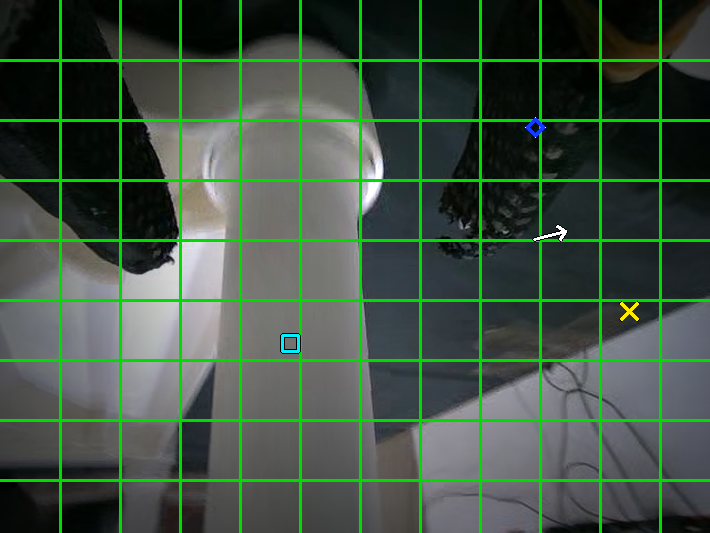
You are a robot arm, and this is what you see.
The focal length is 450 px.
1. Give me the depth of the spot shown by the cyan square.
about 0.107 m
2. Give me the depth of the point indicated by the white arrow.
about 0.268 m
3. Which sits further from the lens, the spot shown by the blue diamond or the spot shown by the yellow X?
the spot shown by the yellow X
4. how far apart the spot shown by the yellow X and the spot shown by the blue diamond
about 0.375 m
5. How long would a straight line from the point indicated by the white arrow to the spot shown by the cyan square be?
about 0.218 m
